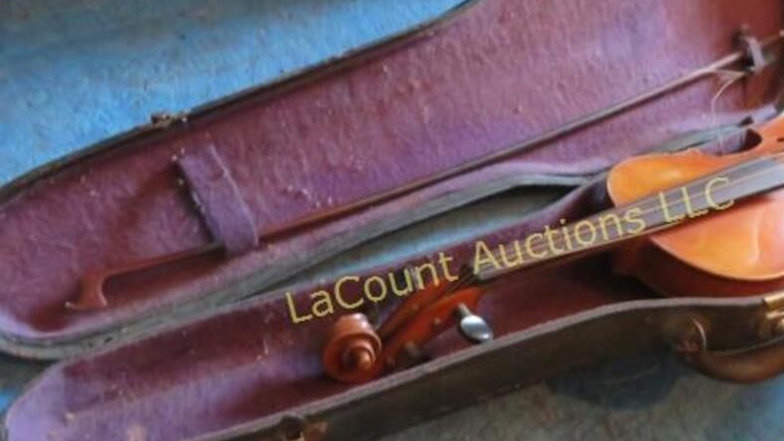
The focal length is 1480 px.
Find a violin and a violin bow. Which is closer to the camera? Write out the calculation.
Violin: pixel (714, 225), depth ≈ 123.4 cm
Violin bow: pixel (585, 121), depth ≈ 136.1 cm
Comparison: 123.4 < 136.1
Closer to the camera: violin
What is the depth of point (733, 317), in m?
1.198
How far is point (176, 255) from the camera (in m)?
1.219
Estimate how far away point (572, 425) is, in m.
1.274
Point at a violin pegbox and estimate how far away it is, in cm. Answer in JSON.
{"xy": [401, 334], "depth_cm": 116.0}
